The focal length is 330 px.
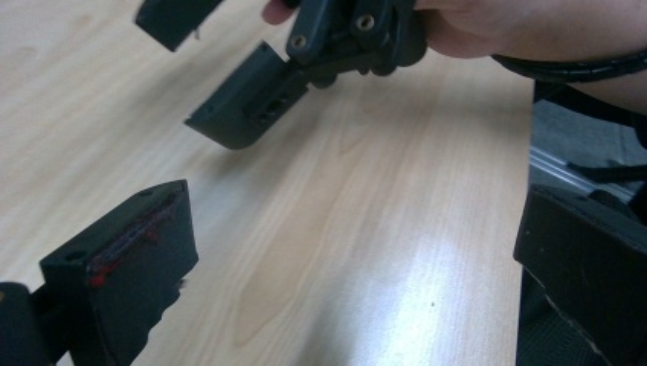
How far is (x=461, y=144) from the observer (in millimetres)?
243

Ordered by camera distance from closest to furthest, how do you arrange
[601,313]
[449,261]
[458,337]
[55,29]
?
[601,313] < [458,337] < [449,261] < [55,29]

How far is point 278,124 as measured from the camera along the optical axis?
0.226 metres

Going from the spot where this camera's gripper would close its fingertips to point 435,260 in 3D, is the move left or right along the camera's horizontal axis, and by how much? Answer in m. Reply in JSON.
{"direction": "right", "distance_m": 0.054}

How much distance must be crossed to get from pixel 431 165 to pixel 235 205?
0.132 meters

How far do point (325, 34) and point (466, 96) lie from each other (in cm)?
20.6

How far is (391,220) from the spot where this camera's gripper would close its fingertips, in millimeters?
91

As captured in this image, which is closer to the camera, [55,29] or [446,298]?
[446,298]

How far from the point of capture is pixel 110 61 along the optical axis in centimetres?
23.2

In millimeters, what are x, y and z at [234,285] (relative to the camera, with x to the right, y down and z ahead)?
(-43, 51, 161)

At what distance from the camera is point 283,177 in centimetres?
20.2

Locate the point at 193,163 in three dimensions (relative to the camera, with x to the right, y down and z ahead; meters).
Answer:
(-0.077, -0.011, 0.196)

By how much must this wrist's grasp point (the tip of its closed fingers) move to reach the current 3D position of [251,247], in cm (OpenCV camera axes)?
(-4.8, 2.8, 6.1)

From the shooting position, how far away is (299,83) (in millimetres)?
115

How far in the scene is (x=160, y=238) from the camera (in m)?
0.070

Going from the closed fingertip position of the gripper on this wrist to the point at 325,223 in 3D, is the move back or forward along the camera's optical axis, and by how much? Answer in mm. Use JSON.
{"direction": "forward", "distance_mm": 76}

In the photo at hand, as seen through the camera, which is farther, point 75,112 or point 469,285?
point 75,112

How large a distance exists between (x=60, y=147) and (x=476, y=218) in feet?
0.826

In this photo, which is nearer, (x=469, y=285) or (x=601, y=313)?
(x=601, y=313)

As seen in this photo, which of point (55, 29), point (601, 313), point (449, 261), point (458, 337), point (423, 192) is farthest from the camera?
point (55, 29)

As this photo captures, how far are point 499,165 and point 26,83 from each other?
1.055 feet

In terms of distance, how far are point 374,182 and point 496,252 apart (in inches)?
3.29

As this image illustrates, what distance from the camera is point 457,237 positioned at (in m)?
0.197

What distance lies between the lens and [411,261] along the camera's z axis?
0.183 m

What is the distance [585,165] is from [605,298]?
131.4cm

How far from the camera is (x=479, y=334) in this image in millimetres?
167

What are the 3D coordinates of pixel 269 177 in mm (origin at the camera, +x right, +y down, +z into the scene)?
(-32, -3, 200)
